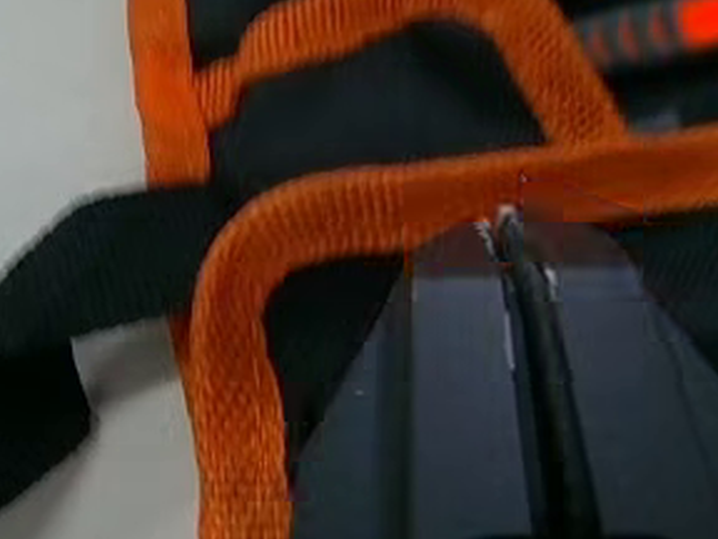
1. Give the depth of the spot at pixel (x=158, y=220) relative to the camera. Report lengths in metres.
Maybe 0.129 m.
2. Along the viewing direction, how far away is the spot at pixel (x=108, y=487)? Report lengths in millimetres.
Estimated at 124 mm.
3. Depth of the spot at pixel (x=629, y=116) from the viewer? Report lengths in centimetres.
The depth is 13.2 cm.
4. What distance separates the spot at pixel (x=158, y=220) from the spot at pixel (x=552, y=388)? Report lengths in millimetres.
It comes to 75 mm.
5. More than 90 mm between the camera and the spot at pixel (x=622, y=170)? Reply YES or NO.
YES.
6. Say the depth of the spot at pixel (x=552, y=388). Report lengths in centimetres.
I'd say 6.7 cm.
